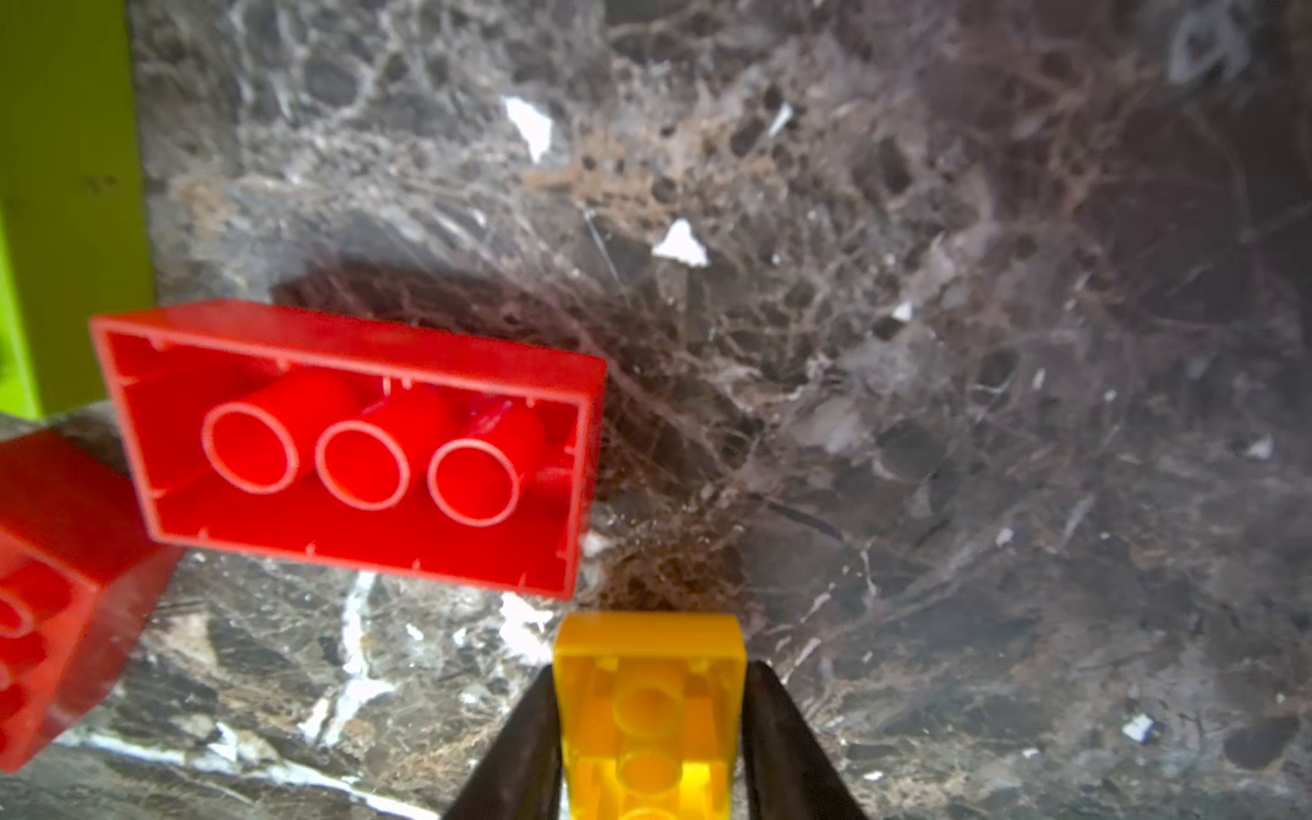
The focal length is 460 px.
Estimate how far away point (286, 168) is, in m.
0.072
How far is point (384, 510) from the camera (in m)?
0.076
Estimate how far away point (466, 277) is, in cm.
7.7
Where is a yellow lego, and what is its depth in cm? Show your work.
Location: (649, 670)
Edge pixels: (560, 716), (739, 716)
Size in the image = 739 - 560 = 179 px
Physical size: about 3.1 cm
Distance = focal length * physical size / size in the image = 460 * 3.1 / 179 = 8.0 cm
